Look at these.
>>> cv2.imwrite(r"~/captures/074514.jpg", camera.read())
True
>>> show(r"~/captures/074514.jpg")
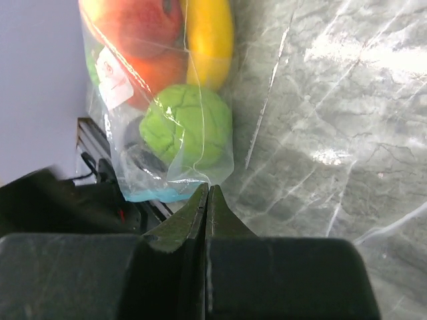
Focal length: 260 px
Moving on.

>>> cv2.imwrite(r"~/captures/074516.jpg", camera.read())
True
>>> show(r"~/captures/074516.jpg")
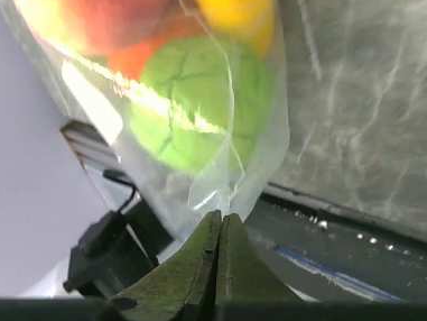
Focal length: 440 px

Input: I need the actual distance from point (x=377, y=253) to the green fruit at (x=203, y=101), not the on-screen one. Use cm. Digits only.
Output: 20.4
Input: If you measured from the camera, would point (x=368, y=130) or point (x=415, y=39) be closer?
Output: point (x=415, y=39)
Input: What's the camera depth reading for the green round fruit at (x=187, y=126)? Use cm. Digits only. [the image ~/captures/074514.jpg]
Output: 18.7
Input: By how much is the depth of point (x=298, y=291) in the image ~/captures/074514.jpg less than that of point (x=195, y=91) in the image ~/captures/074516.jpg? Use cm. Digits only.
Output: 16.0
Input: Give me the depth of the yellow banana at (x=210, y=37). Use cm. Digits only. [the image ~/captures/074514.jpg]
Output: 19.3
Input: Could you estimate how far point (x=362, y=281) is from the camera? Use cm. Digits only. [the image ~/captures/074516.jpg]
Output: 35.9
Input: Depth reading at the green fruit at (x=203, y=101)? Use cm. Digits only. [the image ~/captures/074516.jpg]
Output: 19.0
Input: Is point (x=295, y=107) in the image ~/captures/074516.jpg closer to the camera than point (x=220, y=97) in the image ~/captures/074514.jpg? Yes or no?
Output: no
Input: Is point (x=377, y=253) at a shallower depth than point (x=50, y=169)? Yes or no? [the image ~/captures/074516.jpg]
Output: yes
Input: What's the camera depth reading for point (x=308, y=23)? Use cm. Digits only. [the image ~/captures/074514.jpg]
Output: 16.8
